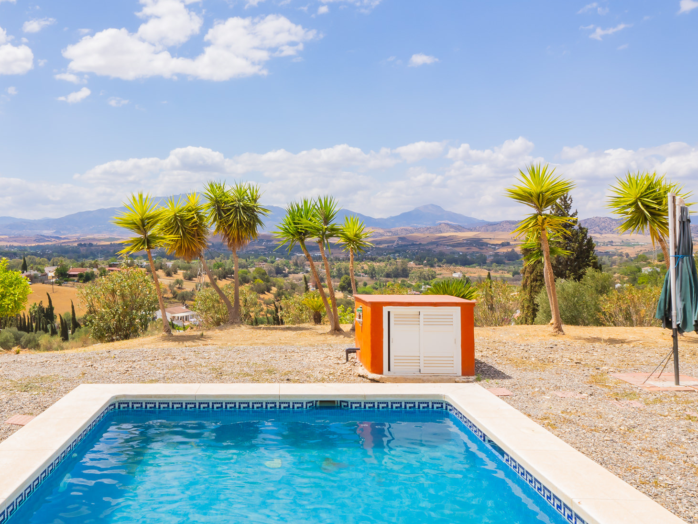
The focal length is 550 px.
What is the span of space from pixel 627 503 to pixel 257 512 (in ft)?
10.4

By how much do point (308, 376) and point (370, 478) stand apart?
385cm

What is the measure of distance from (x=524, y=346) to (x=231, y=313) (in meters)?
9.38

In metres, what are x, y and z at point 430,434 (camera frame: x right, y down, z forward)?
(1.04, 2.28, 7.95)

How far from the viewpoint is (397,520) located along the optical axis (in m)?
5.50

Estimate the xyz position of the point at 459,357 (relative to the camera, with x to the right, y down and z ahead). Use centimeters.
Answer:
(187, 163, 1032)

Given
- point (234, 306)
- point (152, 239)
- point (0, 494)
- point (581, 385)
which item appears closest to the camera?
point (0, 494)

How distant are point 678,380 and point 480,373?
9.60 feet

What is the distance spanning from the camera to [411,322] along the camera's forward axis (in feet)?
33.5

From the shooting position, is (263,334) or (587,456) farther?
(263,334)

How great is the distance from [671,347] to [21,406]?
12621mm

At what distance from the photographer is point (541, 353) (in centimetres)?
1260

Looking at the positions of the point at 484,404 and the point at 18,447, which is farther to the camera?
the point at 484,404

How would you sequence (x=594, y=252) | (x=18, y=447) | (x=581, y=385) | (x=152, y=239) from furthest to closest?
(x=594, y=252) > (x=152, y=239) > (x=581, y=385) > (x=18, y=447)

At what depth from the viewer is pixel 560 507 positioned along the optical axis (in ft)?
17.4

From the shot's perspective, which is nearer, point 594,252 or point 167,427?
point 167,427

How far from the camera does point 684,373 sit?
10609mm

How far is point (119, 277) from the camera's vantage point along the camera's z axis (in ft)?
63.0

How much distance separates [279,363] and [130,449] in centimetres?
465

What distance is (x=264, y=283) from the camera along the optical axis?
67535 millimetres

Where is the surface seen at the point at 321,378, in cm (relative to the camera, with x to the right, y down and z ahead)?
(-56, 202, 1004)

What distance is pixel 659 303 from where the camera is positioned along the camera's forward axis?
1086 centimetres

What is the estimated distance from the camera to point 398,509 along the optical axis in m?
5.72
